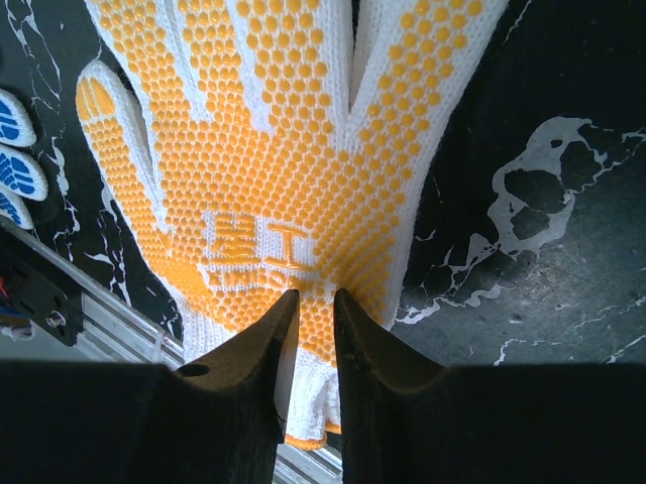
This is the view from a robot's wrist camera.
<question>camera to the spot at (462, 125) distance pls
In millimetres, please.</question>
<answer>112 millimetres</answer>
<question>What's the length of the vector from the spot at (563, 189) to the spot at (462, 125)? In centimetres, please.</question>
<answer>3.3 centimetres</answer>
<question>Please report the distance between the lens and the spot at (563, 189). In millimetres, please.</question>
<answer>108 millimetres</answer>
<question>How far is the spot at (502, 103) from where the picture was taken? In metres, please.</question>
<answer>0.105 metres</answer>
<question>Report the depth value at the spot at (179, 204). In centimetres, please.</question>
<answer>15.0 centimetres</answer>
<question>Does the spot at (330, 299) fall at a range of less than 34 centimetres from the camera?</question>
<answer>Yep</answer>
